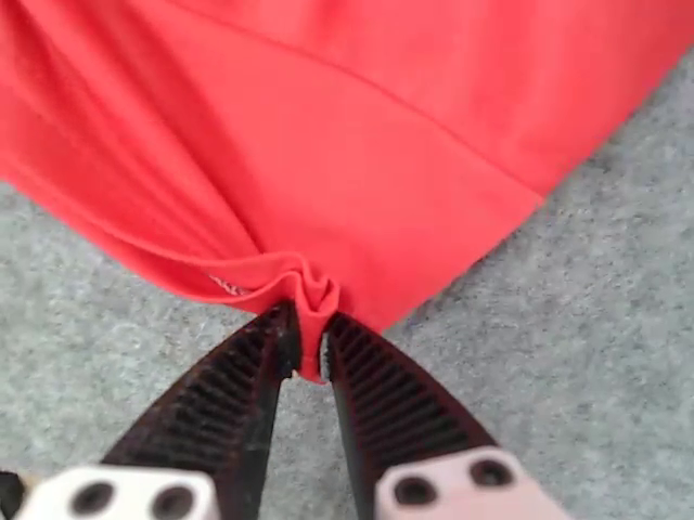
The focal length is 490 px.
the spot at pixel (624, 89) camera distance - 0.130 m
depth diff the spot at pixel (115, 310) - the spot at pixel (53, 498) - 0.074 m
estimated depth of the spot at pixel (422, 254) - 0.142 m
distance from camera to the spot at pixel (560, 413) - 0.171 m
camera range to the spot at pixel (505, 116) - 0.132 m
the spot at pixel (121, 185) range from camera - 0.128 m
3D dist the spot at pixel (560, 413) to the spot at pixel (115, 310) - 0.149 m
